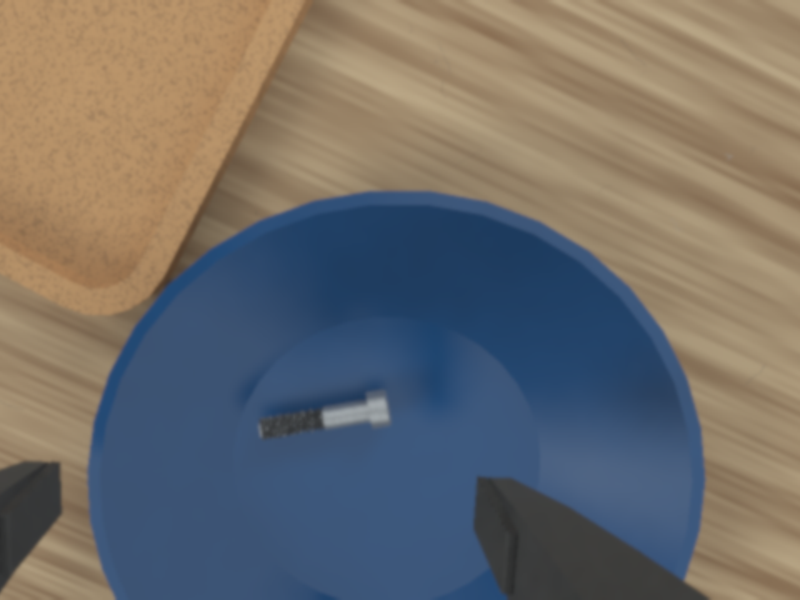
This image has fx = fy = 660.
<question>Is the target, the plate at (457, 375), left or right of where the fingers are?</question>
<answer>right</answer>
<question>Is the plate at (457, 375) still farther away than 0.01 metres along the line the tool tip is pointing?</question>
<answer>yes</answer>
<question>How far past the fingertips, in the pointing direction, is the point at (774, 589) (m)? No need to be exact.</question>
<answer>0.04 metres</answer>
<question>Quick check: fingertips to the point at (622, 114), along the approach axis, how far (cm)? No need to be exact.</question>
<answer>4 centimetres</answer>
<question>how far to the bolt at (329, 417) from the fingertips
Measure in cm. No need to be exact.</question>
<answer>3 centimetres</answer>
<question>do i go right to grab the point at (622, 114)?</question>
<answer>yes</answer>
